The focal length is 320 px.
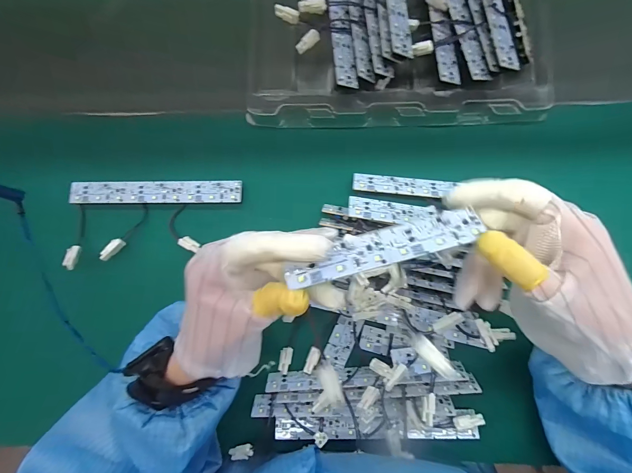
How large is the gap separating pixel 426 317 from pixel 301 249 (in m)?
0.179

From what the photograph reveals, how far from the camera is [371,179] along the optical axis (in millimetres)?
339

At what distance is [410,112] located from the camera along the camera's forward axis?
0.338 metres

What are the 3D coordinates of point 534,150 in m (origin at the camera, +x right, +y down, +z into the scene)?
(0.565, -0.222, 0.832)

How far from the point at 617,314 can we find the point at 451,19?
323mm

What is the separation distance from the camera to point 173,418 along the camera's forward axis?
0.781ft

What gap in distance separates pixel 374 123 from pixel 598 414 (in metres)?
0.305

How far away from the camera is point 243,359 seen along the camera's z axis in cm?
23.3

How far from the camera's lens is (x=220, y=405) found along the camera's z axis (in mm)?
252

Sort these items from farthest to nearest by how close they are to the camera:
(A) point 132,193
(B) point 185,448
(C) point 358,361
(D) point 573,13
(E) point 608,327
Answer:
1. (D) point 573,13
2. (A) point 132,193
3. (C) point 358,361
4. (B) point 185,448
5. (E) point 608,327

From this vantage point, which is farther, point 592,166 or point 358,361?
point 592,166

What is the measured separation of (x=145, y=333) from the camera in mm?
294

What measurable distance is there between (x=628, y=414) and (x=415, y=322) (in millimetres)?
148

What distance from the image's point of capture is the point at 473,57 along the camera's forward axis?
0.329 m

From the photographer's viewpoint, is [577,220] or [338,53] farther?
[338,53]

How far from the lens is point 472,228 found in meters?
0.202

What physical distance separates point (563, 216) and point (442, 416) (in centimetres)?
21.9

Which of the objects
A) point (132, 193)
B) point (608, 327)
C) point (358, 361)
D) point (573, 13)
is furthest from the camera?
point (573, 13)

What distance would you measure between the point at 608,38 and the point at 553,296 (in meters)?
0.829

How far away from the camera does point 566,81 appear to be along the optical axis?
764 mm

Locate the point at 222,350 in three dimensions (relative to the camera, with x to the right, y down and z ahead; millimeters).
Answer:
(-61, 75, 211)

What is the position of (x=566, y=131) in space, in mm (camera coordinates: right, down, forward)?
(600, -252, 772)
